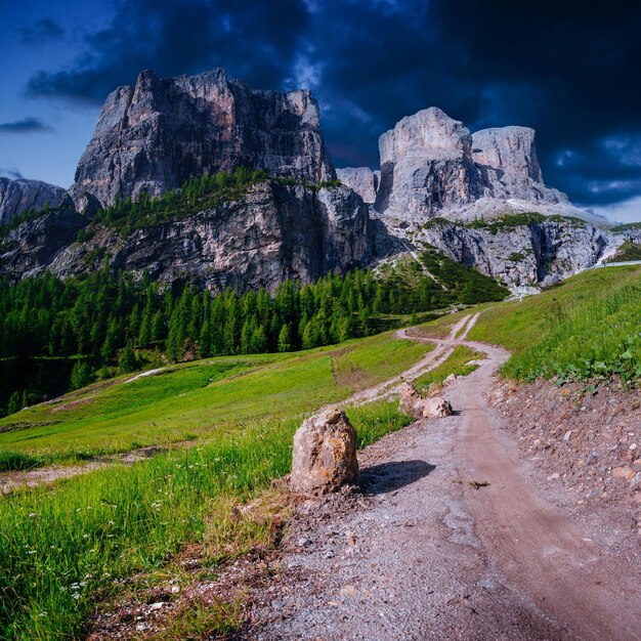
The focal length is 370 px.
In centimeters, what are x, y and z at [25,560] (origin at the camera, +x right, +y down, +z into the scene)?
(-438, 356, 553)

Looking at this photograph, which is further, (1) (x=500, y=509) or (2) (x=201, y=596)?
(1) (x=500, y=509)

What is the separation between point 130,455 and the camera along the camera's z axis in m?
19.9

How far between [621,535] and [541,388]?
8.77 m

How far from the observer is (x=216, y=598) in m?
4.47

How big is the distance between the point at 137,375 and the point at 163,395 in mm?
19509

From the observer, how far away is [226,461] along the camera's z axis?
1023 cm

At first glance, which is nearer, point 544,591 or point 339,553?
point 544,591

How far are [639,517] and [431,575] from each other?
10.8 feet

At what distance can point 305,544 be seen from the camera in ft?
19.1

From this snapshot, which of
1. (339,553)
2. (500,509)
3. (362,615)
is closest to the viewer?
(362,615)

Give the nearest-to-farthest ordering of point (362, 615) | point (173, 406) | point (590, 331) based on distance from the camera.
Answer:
point (362, 615)
point (590, 331)
point (173, 406)

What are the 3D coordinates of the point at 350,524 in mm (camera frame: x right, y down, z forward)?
(524, 3545, 6473)

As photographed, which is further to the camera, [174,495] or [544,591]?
[174,495]

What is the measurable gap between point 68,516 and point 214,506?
2453mm

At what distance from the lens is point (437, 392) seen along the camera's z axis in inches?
957

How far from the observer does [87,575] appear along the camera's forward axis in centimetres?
507

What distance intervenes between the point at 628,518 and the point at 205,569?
6142 millimetres

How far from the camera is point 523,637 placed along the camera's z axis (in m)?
3.58

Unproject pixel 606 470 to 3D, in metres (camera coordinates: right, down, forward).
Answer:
(5.17, 2.71, 6.74)

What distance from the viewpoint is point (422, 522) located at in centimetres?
621

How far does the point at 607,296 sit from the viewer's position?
1869cm

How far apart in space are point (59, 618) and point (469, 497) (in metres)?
6.47
